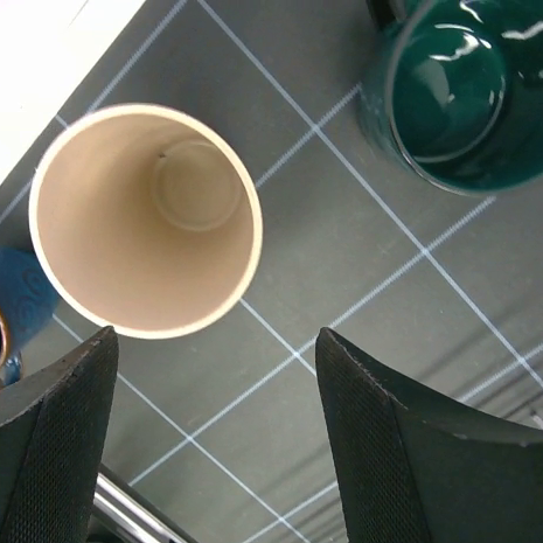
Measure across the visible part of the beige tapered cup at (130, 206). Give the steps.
Physical size ≈ 8.7 cm
Edges: (59, 135), (232, 308)
Apparent size = √((232 - 59)² + (308 - 135)²) = 245 px
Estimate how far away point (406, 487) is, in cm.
7.7
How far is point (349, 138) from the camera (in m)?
0.27
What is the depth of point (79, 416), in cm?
10.7
